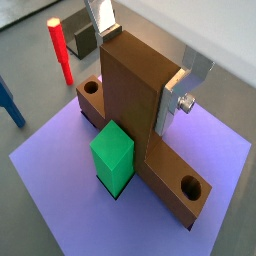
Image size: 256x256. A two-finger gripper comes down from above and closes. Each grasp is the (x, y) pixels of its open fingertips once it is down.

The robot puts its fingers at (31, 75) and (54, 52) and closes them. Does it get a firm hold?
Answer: No

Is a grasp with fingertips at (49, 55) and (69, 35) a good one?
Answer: Yes

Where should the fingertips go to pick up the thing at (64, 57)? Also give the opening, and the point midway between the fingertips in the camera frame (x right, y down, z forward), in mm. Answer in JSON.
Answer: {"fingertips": [[47, 48], [70, 41]], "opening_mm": 42, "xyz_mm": [-119, -115, 282]}

